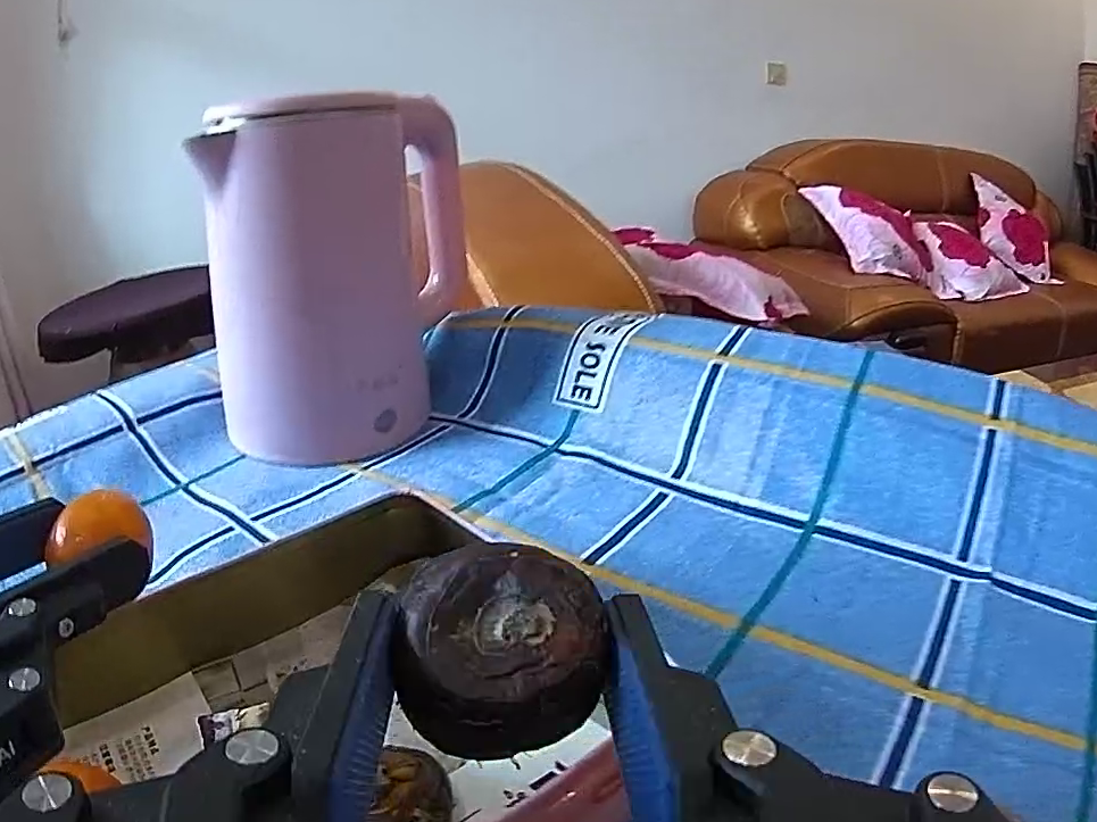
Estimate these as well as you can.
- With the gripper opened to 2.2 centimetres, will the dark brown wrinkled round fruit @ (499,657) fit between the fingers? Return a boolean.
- False
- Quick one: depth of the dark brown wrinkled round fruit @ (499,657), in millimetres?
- Around 104 millimetres.
